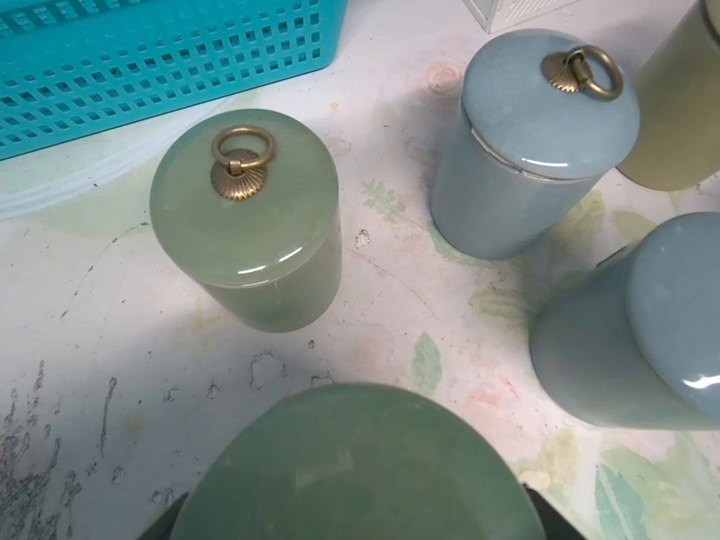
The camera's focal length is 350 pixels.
Now find how far the spot at pixel (x=122, y=468) is from the spot at pixel (x=454, y=343). In inches, please. Round it. Don't use digits.
eight inches
Compared with the spot at pixel (x=505, y=220), is the spot at pixel (x=8, y=123) farther from the camera? True or false?
true
Quick one: depth of the spot at pixel (x=121, y=290)? In inches, please. Round it. Don't use digits.
nine inches
